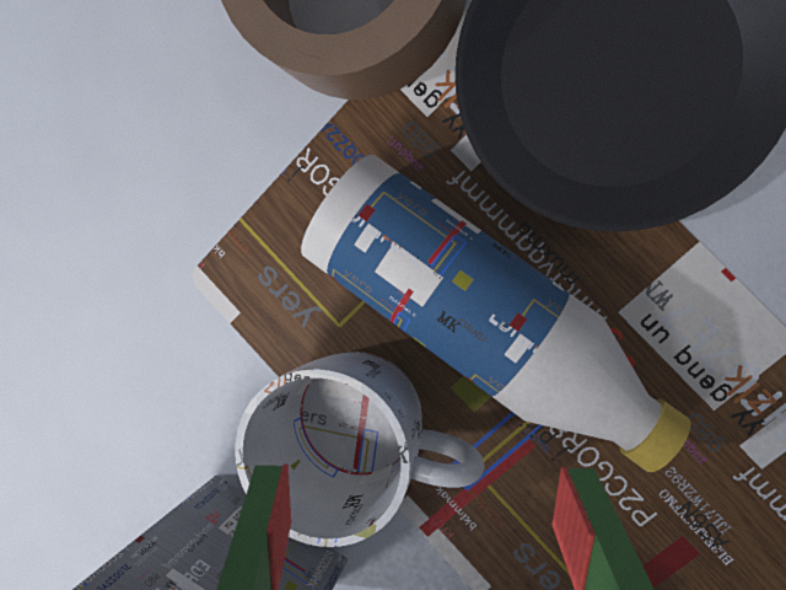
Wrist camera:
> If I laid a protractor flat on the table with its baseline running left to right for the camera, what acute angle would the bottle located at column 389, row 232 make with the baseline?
About 35 degrees
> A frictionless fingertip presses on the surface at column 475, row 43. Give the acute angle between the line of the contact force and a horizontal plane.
About 61 degrees
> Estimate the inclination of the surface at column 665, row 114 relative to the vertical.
About 90 degrees
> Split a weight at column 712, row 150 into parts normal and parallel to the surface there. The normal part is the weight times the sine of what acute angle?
About 62 degrees
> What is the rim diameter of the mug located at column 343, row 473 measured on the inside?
About 0.072 m
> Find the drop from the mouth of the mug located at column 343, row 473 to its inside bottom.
About 0.064 m
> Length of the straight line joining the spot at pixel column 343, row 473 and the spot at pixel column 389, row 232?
About 0.144 m
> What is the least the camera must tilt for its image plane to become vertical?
About 77 degrees
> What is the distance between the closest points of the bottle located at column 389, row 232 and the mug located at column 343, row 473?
About 0.022 m
